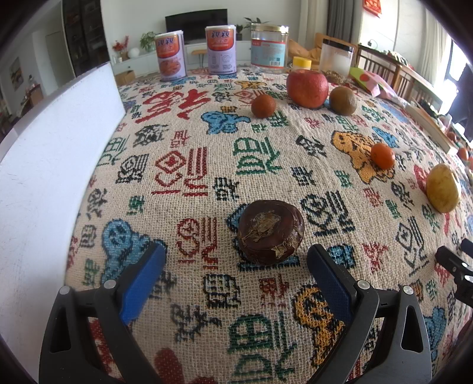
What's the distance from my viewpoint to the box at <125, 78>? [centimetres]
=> Its depth is about 175.3 cm.
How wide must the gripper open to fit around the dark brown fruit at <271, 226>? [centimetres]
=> Looks like 3.9 cm.
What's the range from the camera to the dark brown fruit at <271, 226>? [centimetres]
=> Around 10.0 cm.
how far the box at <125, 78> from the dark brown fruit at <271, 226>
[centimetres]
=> I get 272.8 cm.
